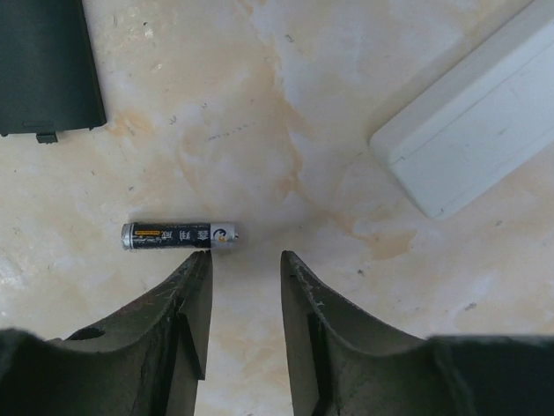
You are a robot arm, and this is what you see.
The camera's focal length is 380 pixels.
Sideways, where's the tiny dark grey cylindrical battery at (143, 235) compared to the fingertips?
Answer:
About 38 millimetres left, I think.
